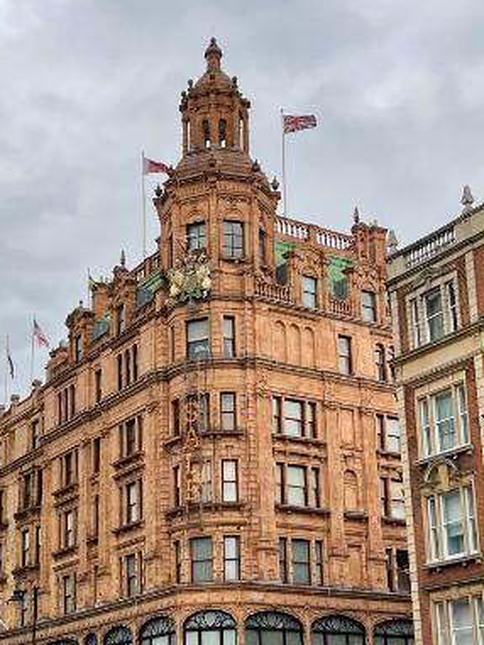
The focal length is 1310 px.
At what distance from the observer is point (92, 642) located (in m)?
64.2

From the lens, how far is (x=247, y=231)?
63044 mm

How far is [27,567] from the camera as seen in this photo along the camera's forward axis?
72544mm

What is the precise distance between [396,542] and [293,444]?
7667 mm

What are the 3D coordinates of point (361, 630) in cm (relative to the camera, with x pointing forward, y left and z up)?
(6087, -551, -1423)

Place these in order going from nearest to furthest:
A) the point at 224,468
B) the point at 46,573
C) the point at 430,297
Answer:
the point at 430,297, the point at 224,468, the point at 46,573

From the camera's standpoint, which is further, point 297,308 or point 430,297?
point 297,308

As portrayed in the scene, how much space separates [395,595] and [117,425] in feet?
51.8

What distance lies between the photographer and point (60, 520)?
70.4 m

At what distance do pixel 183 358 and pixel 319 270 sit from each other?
8.75m

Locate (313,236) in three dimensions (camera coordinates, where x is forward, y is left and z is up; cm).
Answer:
(6725, -368, 442)

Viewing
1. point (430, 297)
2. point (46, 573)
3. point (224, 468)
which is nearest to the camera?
point (430, 297)

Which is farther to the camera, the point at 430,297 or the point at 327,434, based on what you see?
the point at 327,434

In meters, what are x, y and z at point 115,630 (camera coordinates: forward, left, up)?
(62.09, 5.94, -14.50)

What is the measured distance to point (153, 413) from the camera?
61.6 meters

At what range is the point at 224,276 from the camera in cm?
6167

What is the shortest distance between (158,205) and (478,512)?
1174 inches

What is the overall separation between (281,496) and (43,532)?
58.0 ft

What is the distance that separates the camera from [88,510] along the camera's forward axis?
66975mm

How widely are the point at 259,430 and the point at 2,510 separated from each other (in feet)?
84.6

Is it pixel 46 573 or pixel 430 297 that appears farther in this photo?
pixel 46 573

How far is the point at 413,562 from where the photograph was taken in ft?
143

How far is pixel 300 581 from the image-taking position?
2334 inches
